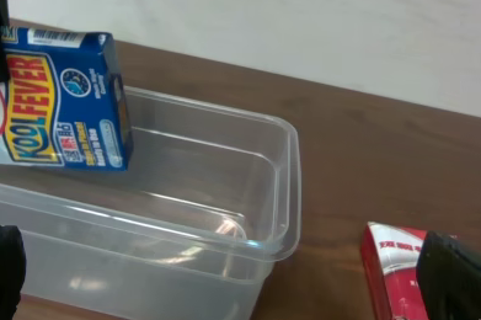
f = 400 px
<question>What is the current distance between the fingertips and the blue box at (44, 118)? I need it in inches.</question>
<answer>About 8.9 in</answer>
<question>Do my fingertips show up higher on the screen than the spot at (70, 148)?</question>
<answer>No</answer>
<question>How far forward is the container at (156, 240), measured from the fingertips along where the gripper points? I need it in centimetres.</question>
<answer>About 9.0 cm</answer>
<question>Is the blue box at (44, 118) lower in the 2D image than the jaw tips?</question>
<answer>No</answer>
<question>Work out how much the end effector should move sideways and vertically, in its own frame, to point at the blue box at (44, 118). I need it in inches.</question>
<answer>4.9 in left, then 1.9 in down</answer>
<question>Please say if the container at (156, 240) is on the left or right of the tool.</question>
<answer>Left</answer>
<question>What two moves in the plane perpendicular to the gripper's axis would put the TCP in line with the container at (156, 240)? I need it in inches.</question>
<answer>1.3 in left, then 3.0 in down</answer>
